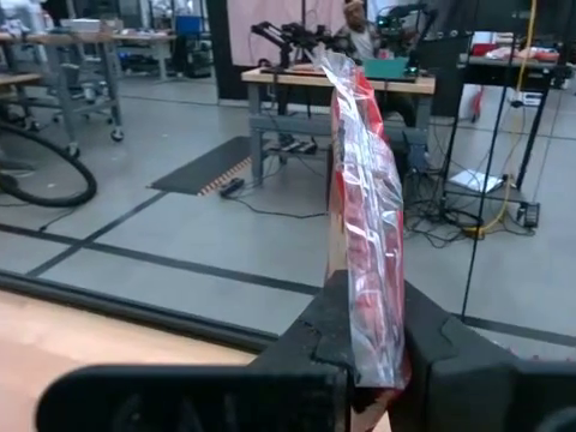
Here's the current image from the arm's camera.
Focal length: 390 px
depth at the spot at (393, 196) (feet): 0.3
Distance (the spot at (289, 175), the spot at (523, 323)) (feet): 6.5
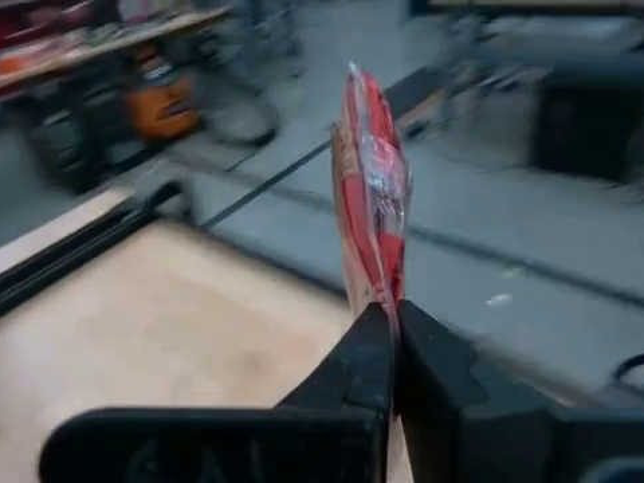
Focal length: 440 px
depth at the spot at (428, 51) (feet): 13.7
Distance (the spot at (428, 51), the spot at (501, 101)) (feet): 4.6
